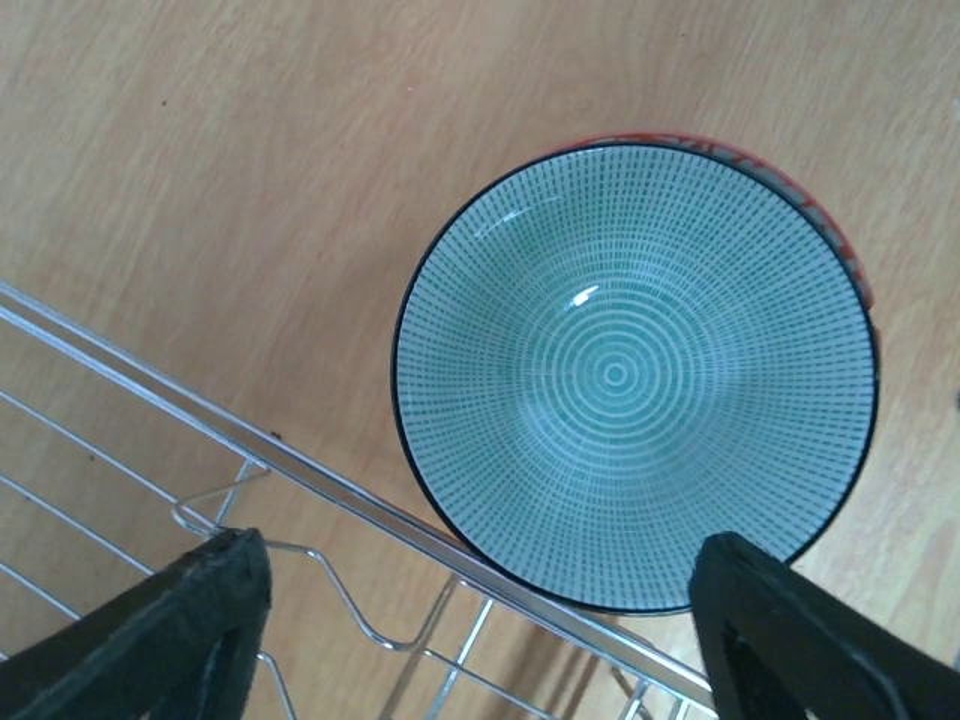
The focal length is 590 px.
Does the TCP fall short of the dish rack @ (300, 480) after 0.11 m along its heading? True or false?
false
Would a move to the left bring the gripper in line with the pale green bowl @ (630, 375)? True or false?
false
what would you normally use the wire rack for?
it's normally used for holding dishes while they dry.
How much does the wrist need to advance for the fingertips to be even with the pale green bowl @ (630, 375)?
about 0.089 m
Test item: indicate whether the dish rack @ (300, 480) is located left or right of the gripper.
left
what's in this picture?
a pale blue-green patterned bowl with a dark rim sits on top of another red-edged dish on a wooden surface, next to a metal wire rack, with two black gripper fingers at the bottom.
